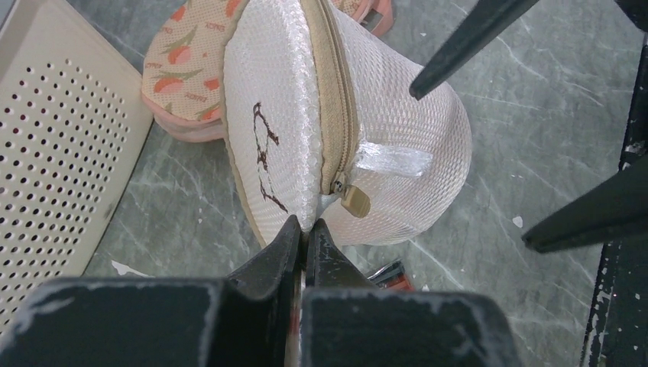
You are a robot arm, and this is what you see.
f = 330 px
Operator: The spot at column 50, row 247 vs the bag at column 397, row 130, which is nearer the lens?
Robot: The bag at column 397, row 130.
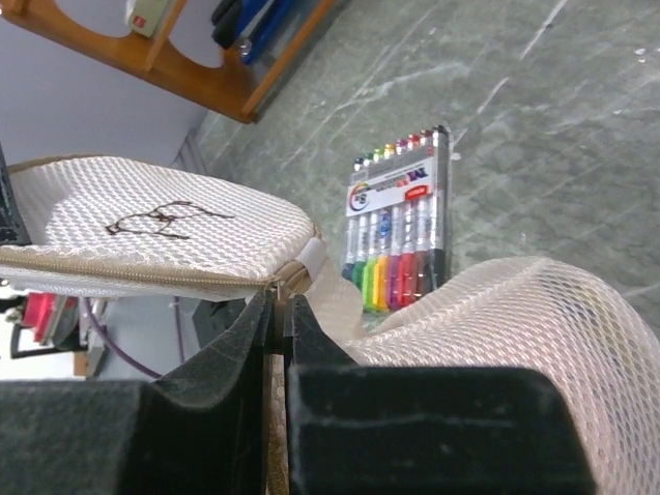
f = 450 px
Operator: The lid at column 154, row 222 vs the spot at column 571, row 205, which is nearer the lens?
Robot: The lid at column 154, row 222.
